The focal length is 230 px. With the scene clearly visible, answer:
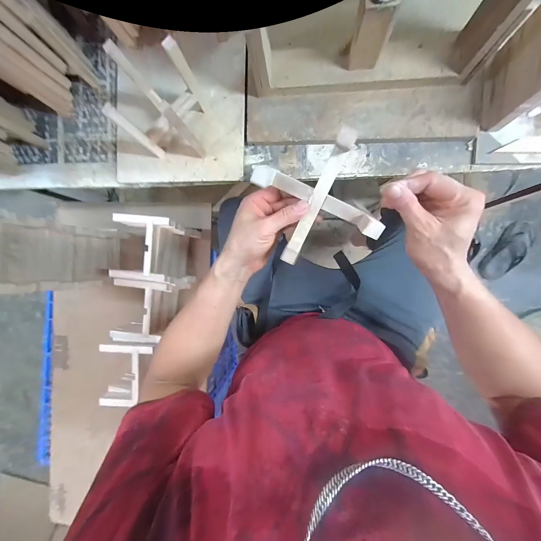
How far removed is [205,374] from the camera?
359mm

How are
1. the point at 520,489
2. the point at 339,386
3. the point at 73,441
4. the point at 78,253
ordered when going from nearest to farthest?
the point at 520,489, the point at 339,386, the point at 78,253, the point at 73,441

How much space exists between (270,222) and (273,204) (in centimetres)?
4.7

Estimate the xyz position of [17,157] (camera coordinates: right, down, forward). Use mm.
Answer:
(-589, -264, 546)

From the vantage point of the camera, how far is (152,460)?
0.203 m

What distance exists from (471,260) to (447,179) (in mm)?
1049

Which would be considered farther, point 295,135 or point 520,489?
point 295,135

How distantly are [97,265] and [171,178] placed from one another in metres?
0.387

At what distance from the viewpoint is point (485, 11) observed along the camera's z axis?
0.371 metres

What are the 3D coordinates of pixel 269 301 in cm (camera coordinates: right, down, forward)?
(-0.3, 7.0, 52.1)

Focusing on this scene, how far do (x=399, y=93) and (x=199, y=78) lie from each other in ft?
1.384

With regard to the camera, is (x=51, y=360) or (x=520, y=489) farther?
(x=51, y=360)

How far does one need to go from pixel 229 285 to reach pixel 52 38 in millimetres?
581

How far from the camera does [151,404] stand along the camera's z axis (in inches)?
11.36

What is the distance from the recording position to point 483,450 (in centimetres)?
18.1

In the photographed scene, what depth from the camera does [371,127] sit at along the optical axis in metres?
0.474

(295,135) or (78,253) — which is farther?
(78,253)

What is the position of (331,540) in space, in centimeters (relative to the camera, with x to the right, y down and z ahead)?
(3.1, 13.9, 12.1)

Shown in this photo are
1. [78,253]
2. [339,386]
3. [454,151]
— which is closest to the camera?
[339,386]

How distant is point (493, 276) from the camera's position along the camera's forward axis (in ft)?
3.358

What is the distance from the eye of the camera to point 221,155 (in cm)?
51.6

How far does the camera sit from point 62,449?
818 millimetres

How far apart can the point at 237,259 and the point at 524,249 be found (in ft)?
4.286
